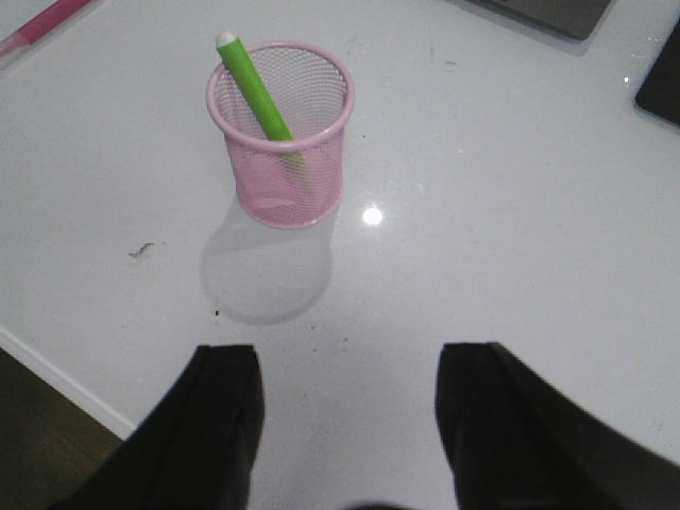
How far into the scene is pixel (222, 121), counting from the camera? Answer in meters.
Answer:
Close to 0.303 meters.
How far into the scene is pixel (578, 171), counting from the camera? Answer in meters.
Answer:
Close to 0.419 meters.
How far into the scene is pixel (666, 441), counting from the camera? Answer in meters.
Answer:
Close to 0.319 meters.
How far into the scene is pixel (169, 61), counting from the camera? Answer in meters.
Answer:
Close to 0.466 meters.
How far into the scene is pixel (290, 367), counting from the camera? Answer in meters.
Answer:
Close to 0.335 meters.
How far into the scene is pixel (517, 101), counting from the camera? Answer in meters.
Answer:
Close to 0.454 meters.
